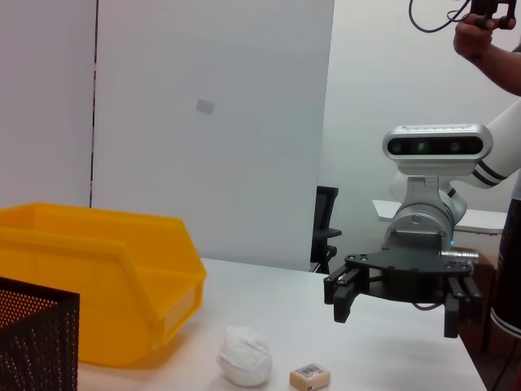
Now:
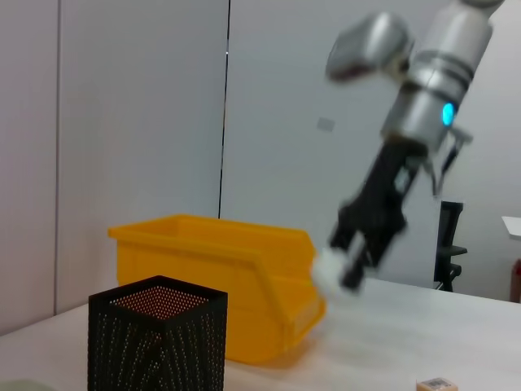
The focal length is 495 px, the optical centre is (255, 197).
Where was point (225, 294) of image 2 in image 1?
[77, 295]
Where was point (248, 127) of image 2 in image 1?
[122, 107]
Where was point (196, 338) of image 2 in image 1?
[38, 349]
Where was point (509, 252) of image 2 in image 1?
[378, 232]
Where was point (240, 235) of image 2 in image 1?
[108, 224]
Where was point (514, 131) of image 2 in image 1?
[383, 121]
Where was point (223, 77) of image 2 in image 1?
[92, 51]
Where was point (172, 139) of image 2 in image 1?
[30, 117]
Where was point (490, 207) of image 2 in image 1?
[362, 191]
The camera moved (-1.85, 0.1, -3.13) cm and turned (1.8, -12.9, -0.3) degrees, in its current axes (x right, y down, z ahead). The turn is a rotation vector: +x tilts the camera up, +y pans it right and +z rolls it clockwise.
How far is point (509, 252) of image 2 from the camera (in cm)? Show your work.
Same point in image 1: (378, 232)
Lens distortion: small
Without the rotation = (378, 232) rotated by (-1.8, 12.9, 0.3) degrees = (506, 253)
Disparity in x = 506 - 509 = -3 px, too small to triangulate
Estimated depth ≈ 261.5 cm
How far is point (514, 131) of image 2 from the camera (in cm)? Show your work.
Same point in image 1: (383, 121)
Lens distortion: small
Without the rotation = (383, 121) rotated by (-1.8, 12.9, 0.3) degrees = (511, 132)
Disparity in x = 511 - 514 = -3 px, too small to triangulate
Estimated depth ≈ 255.1 cm
